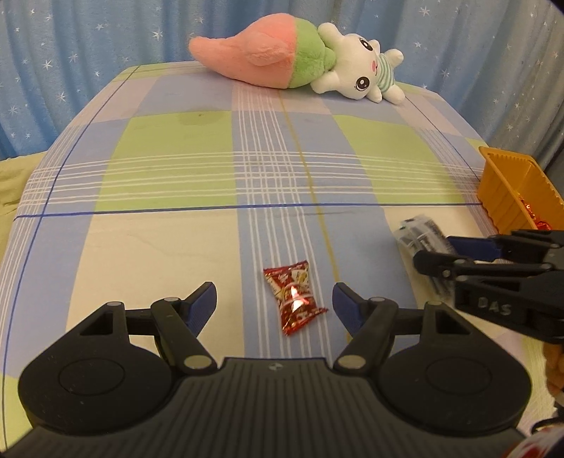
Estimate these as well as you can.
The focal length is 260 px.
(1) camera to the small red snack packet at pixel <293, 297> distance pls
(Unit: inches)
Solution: 7.2 inches
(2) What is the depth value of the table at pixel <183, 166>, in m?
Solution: 0.269 metres
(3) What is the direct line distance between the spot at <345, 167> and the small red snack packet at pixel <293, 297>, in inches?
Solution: 6.9 inches
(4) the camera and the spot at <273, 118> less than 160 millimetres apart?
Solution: Nope
